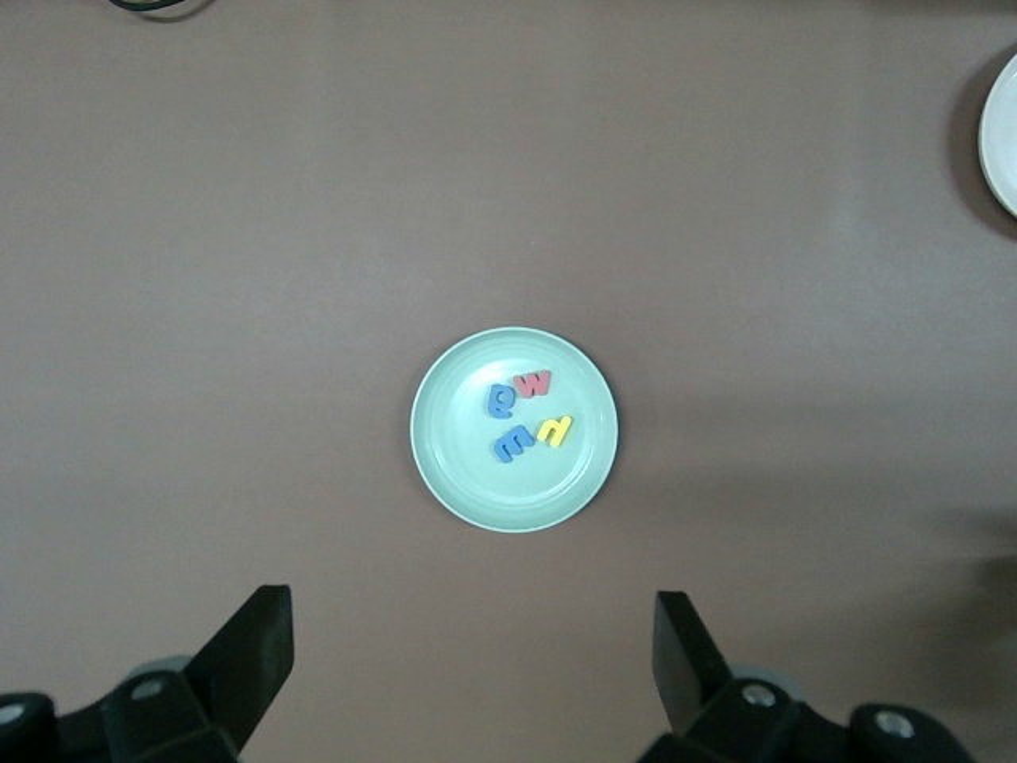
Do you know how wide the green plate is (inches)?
7.9 inches

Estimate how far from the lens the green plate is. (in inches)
24.2 inches

